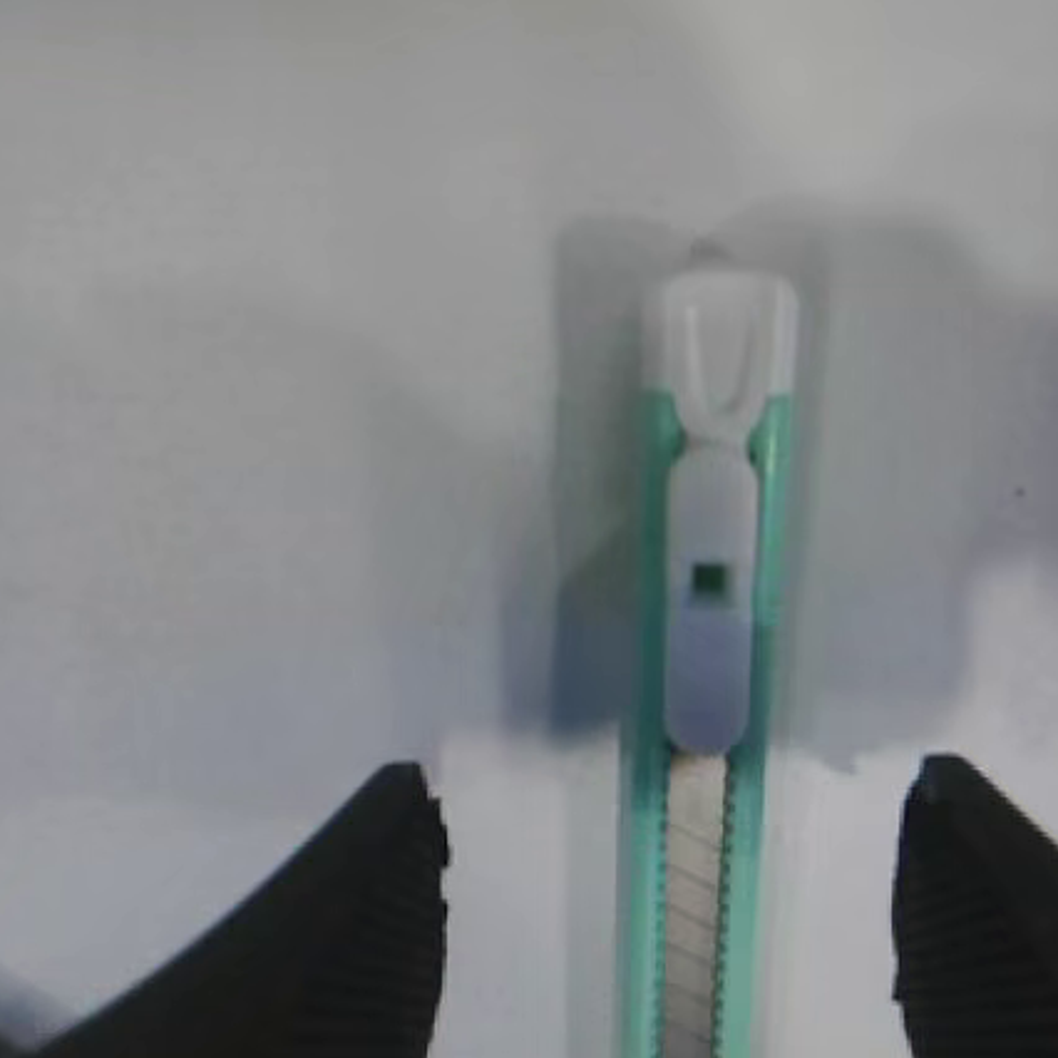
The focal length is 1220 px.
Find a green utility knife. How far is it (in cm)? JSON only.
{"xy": [723, 324], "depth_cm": 11.8}
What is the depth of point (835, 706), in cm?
13.9
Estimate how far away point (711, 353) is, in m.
0.119
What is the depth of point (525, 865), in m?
0.143
